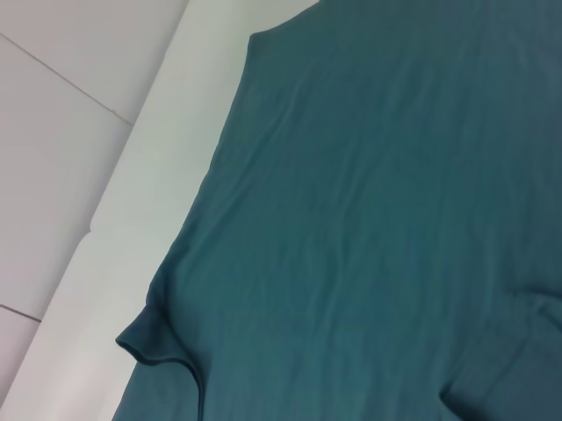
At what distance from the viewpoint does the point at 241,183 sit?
2.035ft

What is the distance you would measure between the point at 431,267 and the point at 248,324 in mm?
185

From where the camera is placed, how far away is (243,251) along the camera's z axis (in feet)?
1.800

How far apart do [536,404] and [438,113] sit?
248mm

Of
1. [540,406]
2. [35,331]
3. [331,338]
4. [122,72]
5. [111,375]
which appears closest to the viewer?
[540,406]

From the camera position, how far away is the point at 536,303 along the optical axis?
314 mm

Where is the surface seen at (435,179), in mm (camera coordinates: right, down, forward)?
(116, -26, 416)

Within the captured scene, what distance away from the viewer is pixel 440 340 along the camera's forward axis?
1.132 feet

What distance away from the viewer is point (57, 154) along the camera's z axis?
91.1 cm

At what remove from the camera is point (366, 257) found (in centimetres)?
42.5

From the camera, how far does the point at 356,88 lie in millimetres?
553

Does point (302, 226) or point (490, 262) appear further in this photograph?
point (302, 226)

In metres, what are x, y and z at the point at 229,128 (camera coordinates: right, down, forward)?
(-0.077, -0.113, 0.715)

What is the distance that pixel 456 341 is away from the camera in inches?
13.27

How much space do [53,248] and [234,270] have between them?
47.2 cm

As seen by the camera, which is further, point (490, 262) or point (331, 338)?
point (331, 338)

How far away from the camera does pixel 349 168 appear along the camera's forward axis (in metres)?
0.497

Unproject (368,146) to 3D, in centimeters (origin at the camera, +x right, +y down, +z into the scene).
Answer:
(7.6, -6.1, 49.3)

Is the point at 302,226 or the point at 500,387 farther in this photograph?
the point at 302,226

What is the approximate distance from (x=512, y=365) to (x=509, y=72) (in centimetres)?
23.1

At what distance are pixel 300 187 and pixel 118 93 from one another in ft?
2.001

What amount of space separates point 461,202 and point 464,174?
0.080ft

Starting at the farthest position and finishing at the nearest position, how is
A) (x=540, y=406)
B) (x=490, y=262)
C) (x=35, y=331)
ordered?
(x=35, y=331) → (x=490, y=262) → (x=540, y=406)
